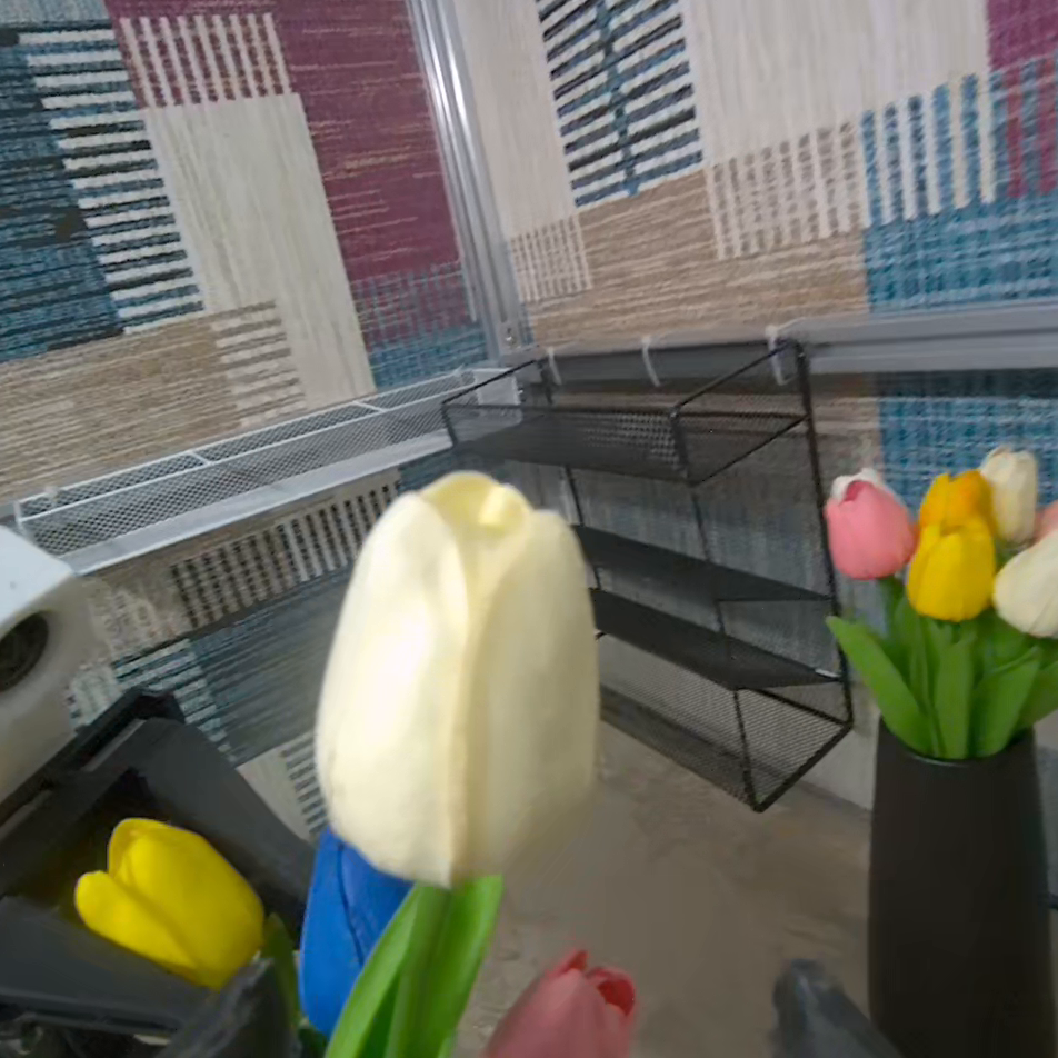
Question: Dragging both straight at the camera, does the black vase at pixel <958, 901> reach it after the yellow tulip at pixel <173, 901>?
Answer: Yes.

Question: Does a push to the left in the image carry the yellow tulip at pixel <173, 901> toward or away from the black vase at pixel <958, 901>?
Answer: Away from.

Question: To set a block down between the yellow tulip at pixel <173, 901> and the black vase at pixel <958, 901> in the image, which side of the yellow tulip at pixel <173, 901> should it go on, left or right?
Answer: Right.

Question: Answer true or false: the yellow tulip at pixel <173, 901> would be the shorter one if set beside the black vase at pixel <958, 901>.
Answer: True.

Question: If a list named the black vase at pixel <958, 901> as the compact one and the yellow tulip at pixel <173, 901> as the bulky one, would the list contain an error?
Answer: Yes.

